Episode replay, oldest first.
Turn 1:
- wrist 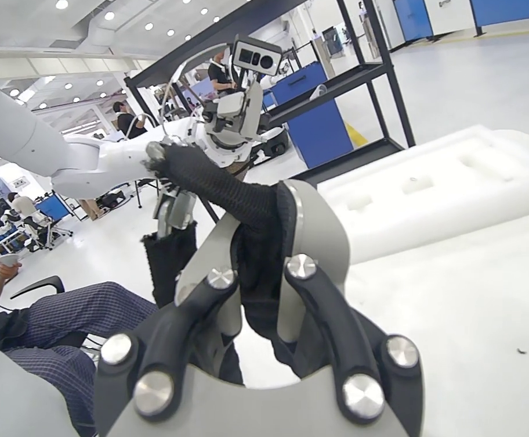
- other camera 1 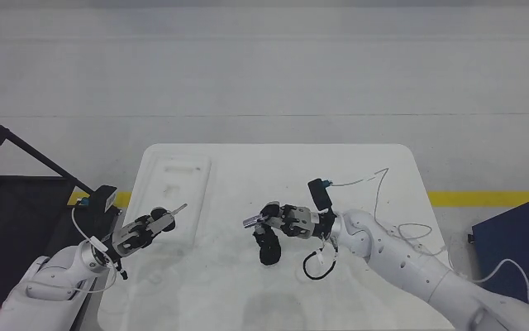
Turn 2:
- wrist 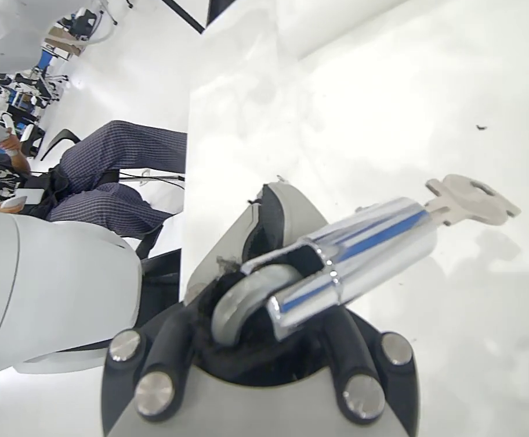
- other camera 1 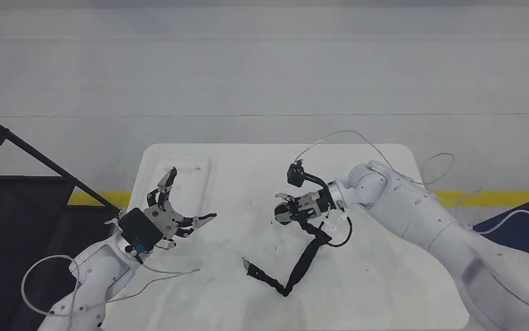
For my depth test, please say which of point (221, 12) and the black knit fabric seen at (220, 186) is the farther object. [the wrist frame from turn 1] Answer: Point (221, 12)
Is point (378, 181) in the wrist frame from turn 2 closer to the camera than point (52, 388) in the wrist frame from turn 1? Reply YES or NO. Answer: YES
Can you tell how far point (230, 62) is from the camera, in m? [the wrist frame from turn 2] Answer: 0.428 m
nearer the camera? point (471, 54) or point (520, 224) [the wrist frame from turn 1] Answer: Point (520, 224)
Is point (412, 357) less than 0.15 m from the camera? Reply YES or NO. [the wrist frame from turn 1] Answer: YES
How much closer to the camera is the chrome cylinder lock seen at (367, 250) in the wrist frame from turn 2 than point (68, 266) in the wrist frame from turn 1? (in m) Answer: 3.270 m
